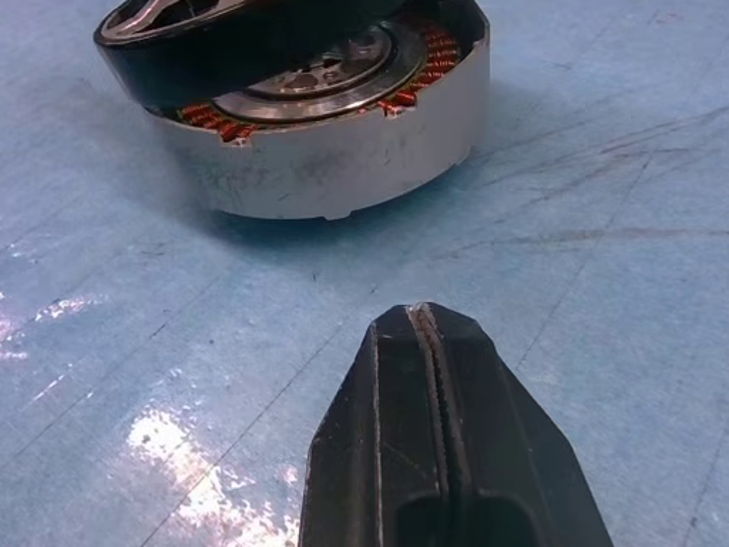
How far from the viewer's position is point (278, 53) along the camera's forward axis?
0.12 m

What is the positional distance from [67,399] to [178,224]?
5.6 cm

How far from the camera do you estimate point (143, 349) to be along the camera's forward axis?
0.419 ft

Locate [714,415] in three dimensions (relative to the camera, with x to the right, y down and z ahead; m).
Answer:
(0.062, 0.025, 0.101)

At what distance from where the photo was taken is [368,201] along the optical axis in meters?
0.14

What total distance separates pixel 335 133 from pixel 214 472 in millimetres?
73

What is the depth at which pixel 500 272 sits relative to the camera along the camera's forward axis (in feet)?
0.42

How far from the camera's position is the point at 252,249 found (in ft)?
0.48

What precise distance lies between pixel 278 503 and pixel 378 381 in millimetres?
41

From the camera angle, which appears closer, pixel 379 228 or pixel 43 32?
pixel 379 228

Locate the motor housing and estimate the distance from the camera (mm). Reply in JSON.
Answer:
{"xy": [329, 153], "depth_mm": 125}

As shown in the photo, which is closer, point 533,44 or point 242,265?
point 242,265

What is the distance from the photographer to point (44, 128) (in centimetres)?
20.5

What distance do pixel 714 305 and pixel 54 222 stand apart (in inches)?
6.78

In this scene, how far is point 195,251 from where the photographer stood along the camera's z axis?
148 millimetres

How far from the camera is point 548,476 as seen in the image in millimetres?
64

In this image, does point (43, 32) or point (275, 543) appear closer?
point (275, 543)

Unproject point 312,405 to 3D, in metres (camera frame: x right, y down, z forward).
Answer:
(-0.010, 0.026, 0.113)
